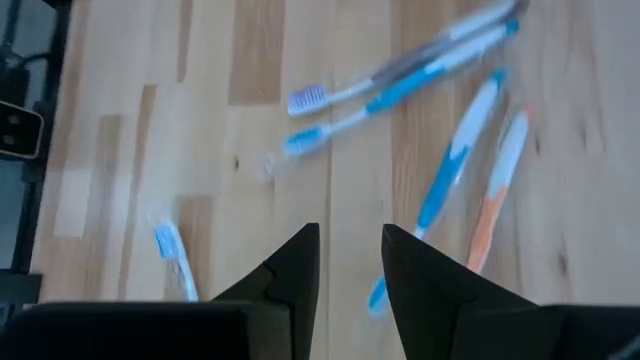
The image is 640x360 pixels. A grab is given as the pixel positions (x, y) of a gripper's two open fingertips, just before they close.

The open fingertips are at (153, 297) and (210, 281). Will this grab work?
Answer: No

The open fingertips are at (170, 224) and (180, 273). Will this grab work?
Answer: No

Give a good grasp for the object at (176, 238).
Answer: [[153, 252], [196, 240]]

